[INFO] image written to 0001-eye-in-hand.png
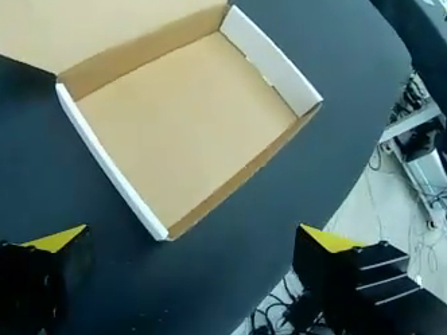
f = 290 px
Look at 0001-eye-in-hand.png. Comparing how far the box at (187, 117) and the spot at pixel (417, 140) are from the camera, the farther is the spot at pixel (417, 140).
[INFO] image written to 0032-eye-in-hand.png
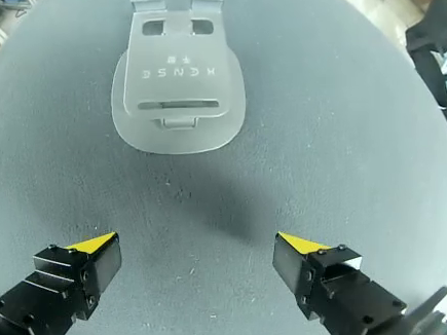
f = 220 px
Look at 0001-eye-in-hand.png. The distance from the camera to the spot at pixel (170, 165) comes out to 24.0cm.
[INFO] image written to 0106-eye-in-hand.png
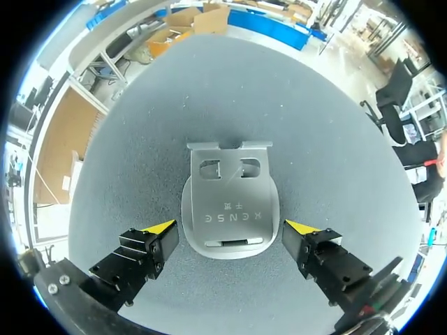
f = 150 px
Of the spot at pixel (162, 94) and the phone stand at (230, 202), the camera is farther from the spot at pixel (162, 94).
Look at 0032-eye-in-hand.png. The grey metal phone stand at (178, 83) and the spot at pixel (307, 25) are 14.4cm apart.
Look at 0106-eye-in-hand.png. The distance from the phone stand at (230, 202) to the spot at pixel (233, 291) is 9.8cm.
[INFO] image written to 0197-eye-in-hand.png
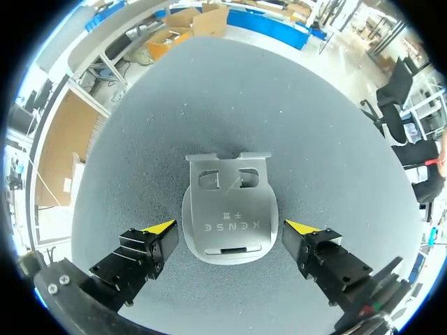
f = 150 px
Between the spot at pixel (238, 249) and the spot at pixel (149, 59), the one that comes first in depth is the spot at pixel (238, 249).
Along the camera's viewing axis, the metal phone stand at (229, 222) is 10.3cm out.
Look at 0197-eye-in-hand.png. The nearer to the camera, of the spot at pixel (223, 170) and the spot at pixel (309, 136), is the spot at pixel (223, 170).
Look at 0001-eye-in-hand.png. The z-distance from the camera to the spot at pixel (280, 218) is 26.6cm.
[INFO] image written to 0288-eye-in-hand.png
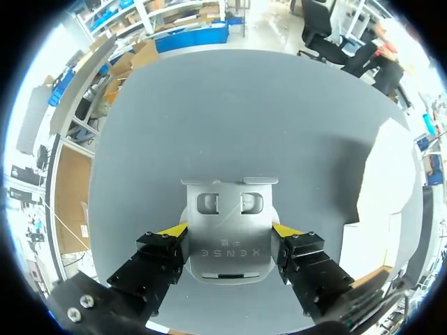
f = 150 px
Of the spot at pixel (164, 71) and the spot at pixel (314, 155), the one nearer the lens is the spot at pixel (314, 155).
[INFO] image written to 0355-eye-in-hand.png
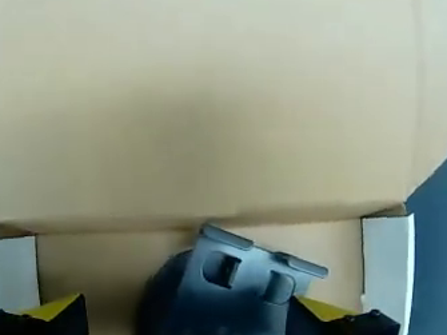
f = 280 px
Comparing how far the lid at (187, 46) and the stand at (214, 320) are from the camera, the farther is the stand.
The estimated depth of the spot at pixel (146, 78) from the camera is 8.7cm.
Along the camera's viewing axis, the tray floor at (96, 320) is 12.6cm out.
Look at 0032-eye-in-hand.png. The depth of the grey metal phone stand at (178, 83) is 10.7cm.
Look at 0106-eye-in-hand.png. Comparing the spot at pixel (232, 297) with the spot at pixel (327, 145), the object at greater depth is the spot at pixel (327, 145).
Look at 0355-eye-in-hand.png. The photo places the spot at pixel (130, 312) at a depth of 13.0cm.
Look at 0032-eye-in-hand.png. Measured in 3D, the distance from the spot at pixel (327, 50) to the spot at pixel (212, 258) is 19.4cm.
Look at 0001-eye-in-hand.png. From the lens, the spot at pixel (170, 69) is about 26.4cm away.
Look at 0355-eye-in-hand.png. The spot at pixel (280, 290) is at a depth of 12.0cm.
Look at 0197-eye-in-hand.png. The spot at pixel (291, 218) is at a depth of 12.8cm.
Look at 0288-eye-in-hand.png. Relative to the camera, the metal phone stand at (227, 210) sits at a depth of 10.5cm.
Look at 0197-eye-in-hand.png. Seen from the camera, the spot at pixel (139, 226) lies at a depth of 11.9cm.
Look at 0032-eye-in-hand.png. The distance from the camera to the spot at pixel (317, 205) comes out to 14.3cm.
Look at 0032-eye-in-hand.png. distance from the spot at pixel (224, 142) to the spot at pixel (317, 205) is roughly 7.9cm
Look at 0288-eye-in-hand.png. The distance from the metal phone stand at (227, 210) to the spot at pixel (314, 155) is 20.7cm.
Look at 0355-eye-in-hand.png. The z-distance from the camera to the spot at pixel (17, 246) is 10.8cm.
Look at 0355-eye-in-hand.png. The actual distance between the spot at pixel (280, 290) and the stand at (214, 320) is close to 3.4cm.
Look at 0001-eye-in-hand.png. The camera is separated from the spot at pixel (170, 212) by 23.0cm.
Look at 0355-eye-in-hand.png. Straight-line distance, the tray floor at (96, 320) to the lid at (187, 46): 14.2cm.
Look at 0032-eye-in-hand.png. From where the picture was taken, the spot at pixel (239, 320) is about 12.7cm away.
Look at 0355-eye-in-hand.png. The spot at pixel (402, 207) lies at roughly 12.4cm from the camera.
